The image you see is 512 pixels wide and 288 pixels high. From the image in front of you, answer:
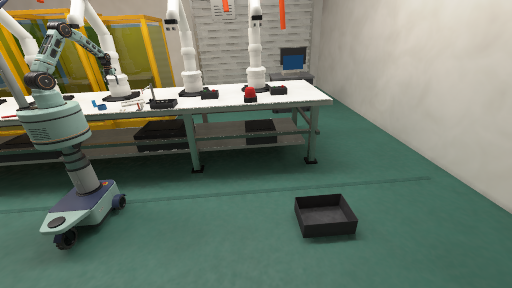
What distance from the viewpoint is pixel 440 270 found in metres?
1.34

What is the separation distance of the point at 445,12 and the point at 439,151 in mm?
1407

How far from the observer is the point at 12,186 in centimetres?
234.8

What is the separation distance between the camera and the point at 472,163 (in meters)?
1.98

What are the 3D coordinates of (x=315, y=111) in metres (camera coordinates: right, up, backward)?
(0.618, 0.338, -2.221)

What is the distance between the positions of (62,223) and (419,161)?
3.37 m

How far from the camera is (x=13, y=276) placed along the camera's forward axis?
4.682ft

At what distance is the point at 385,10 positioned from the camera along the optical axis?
3.00 metres

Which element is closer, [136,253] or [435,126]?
[136,253]

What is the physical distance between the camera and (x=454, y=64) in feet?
6.82

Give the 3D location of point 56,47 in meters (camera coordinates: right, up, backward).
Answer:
(-1.412, 0.683, -1.512)

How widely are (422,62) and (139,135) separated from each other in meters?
3.27

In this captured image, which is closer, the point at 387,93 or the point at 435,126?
the point at 435,126

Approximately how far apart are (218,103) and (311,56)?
4455 millimetres

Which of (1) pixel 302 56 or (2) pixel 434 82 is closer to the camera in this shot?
(2) pixel 434 82

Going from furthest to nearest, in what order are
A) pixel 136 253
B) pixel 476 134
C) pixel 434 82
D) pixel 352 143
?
pixel 352 143 > pixel 434 82 > pixel 476 134 > pixel 136 253

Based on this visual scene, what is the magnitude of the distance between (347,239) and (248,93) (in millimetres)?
1491

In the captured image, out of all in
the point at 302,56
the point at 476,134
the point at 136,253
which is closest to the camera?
the point at 136,253

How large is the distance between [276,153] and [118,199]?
174.3cm

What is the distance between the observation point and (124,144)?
224.0 centimetres

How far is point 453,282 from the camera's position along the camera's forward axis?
1.27m

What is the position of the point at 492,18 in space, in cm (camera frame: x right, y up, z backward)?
(192.7, 102.3, -174.2)

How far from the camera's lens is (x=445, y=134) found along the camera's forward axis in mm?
2225
